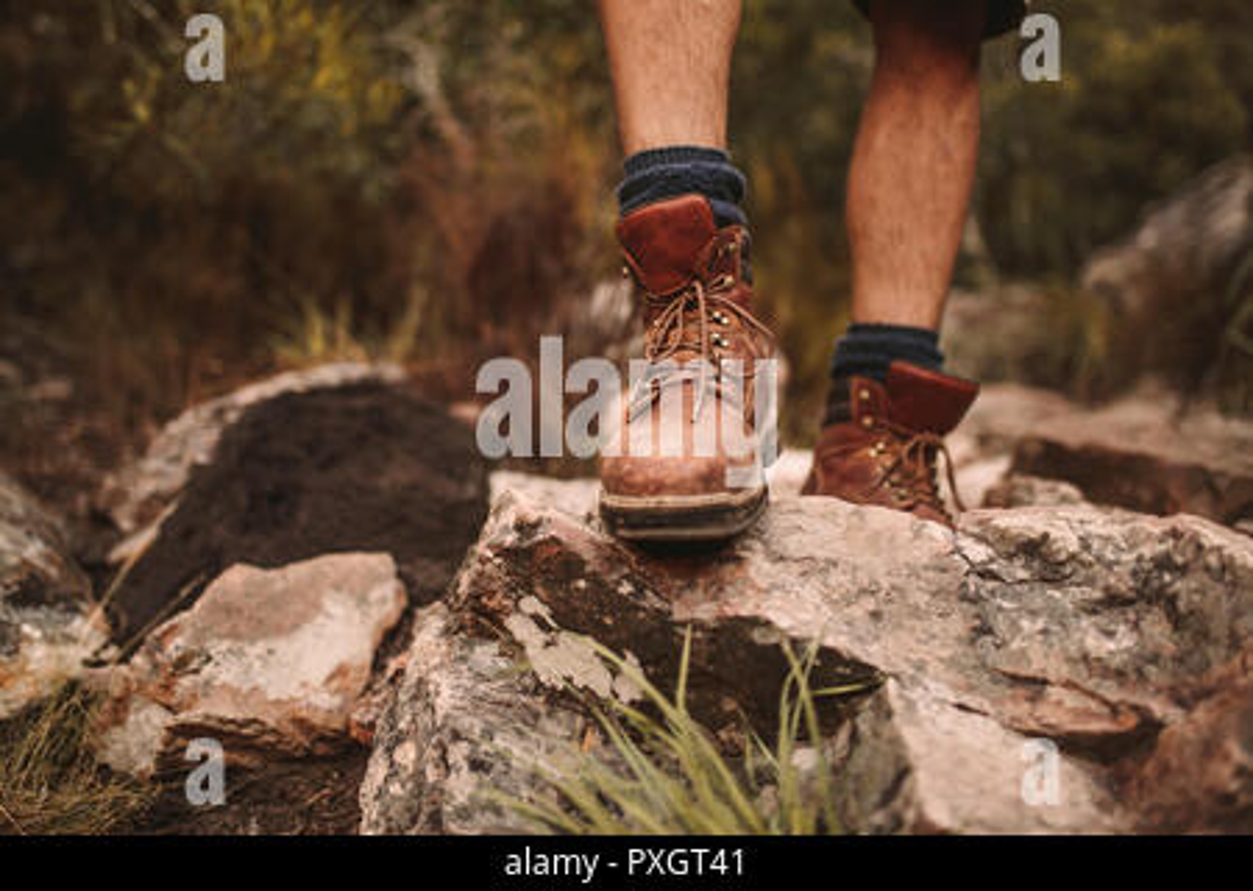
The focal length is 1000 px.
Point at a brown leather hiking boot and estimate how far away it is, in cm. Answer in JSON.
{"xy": [689, 382], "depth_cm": 65.6}
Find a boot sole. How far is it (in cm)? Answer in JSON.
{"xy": [683, 516], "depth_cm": 59.7}
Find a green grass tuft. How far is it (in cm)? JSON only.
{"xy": [694, 769], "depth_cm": 53.5}
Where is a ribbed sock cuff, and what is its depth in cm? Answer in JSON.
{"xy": [683, 179], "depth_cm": 66.9}
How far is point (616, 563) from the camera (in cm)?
64.1
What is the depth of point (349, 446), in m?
1.052
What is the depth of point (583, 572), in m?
0.638
